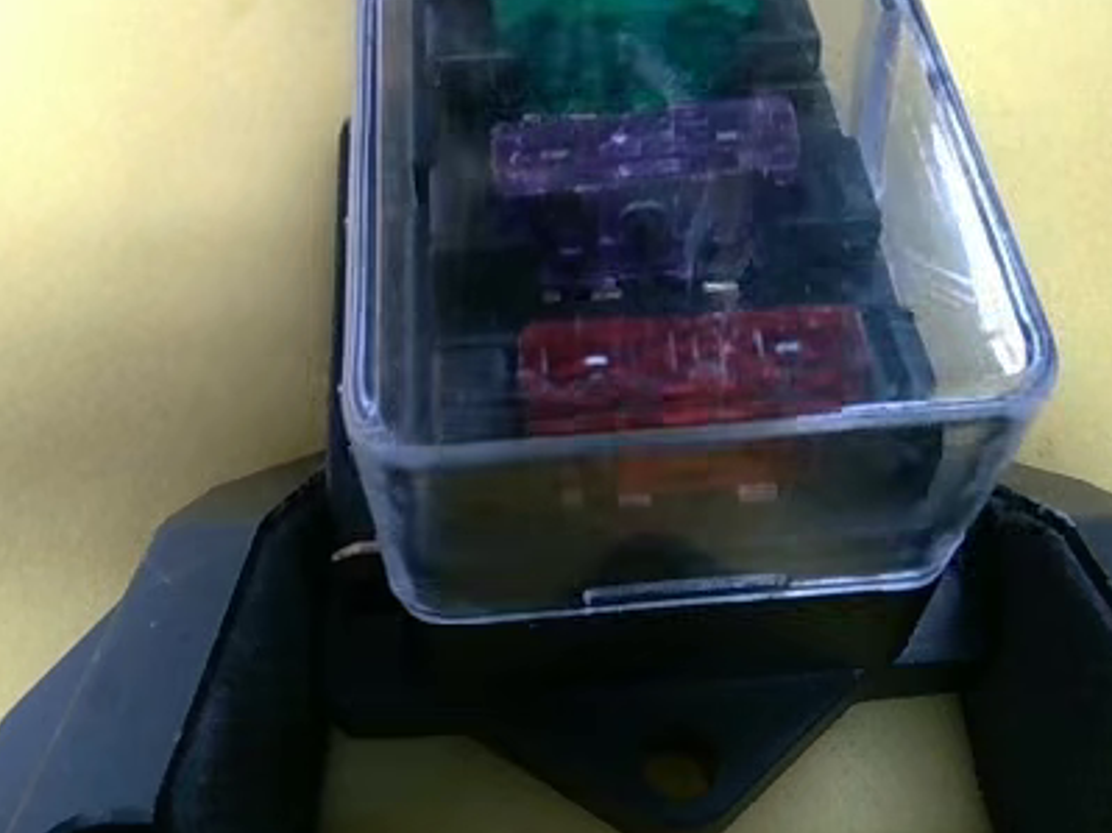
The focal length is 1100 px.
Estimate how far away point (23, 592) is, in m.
0.09
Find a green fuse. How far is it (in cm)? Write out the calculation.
Position in the image: (625, 32)
Edges: (499, 37), (750, 21)
Size in the image = √((750 - 499)² + (37 - 21)²) = 252 px
Physical size ≈ 2.0 cm
Depth = focal length · physical size / size in the image = 1100 · 2.0 / 252 = 8.7 cm
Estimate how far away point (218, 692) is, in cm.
6.2
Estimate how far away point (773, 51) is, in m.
0.08
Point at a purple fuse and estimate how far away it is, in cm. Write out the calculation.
Position in the image: (631, 193)
Edges: (507, 211), (793, 183)
Size in the image = √((793 - 507)² + (211 - 183)²) = 287 px
Physical size ≈ 1.9 cm
Depth = focal length · physical size / size in the image = 1100 · 1.9 / 287 = 7.3 cm
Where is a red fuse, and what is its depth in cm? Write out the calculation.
Position in the image: (600, 374)
Edges: (519, 379), (869, 361)
Size in the image = √((869 - 519)² + (379 - 361)²) = 350 px
Physical size ≈ 2.1 cm
Depth = focal length · physical size / size in the image = 1100 · 2.1 / 350 = 6.6 cm
